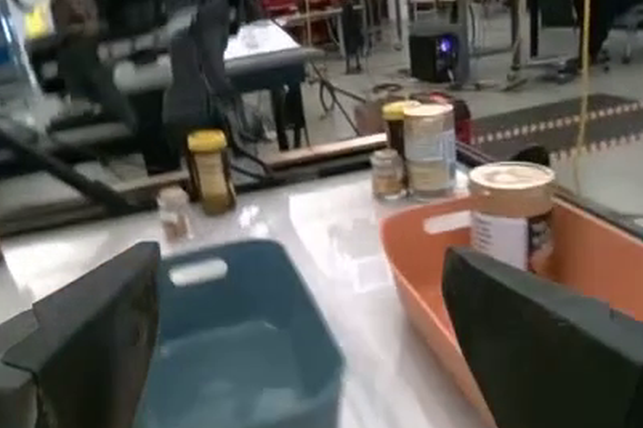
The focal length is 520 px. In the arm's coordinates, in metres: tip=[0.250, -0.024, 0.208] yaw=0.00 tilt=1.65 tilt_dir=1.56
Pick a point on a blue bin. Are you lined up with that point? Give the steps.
Blue bin: pixel (241, 391)
Spot straight below the gripper: below the image
Offset right in the image ≈ -0.057 m
Offset up in the image ≈ 0.222 m
Image right, in the arm's axes = (cos(yaw), sin(yaw)) = (cos(0.00), sin(0.00)) = (1.000, 0.000)
Image up, in the arm's axes = (-sin(yaw), cos(yaw)) = (0.000, 1.000)
Move = offset right × image right + offset up × image up = -0.057 × (1.000, 0.000) + 0.222 × (0.000, 1.000) = (-0.057, 0.222) m
Goal = tip + move = (0.250, -0.024) + (-0.057, 0.222) = (0.193, 0.198) m
Length of the move = √((-0.057)² + 0.222²) = 0.229 m
Lined up (within 0.02 m)? 0.229 ≥ 0.02, so no
